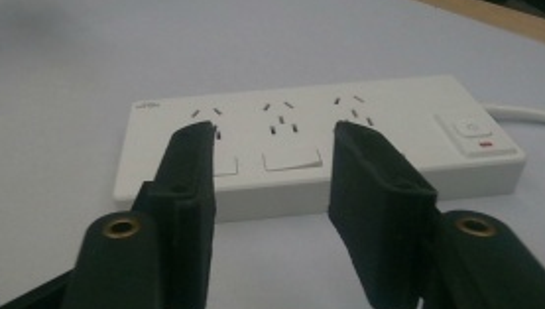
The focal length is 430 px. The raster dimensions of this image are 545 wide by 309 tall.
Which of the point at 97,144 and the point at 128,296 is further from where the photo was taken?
the point at 97,144

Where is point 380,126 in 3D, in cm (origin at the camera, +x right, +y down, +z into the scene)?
(6.2, -1.7, 25.8)

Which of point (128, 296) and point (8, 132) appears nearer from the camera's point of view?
point (128, 296)

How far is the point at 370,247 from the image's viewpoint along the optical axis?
84 mm

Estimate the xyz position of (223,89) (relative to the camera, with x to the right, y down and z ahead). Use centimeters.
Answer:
(-3.9, -5.1, 32.9)

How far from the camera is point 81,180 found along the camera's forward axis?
10.02 inches

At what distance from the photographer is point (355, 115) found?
26.6cm

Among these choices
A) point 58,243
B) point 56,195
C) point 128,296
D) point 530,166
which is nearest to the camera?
point 128,296

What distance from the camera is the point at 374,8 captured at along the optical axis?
435 mm

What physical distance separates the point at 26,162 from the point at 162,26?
202 mm

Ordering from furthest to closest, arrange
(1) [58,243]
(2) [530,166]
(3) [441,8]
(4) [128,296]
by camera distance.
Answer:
1. (3) [441,8]
2. (2) [530,166]
3. (1) [58,243]
4. (4) [128,296]

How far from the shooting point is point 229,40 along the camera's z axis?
1.271 ft

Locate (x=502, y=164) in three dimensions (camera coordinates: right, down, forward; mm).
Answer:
(121, 5, 240)

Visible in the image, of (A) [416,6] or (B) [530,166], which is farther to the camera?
(A) [416,6]

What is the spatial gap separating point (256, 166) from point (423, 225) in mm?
157

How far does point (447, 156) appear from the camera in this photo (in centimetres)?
23.9

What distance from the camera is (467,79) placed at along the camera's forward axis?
341mm

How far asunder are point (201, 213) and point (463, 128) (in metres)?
0.22

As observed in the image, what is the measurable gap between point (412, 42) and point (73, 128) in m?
0.29

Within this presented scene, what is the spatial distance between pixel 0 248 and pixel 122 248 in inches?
7.72

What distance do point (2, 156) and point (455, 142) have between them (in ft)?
0.92

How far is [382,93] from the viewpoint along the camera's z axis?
285 mm

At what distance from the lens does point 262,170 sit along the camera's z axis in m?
0.23
